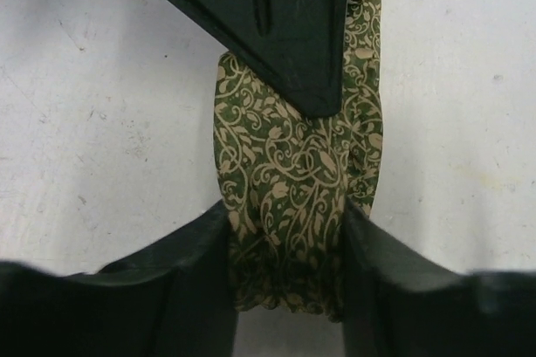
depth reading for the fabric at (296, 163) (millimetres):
115
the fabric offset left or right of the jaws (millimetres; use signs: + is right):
3
